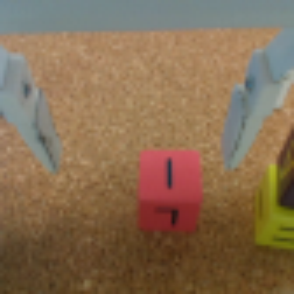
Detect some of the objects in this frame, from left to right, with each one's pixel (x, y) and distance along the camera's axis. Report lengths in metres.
red cube: [169, 180], 0.201 m
yellow block: [274, 222], 0.191 m

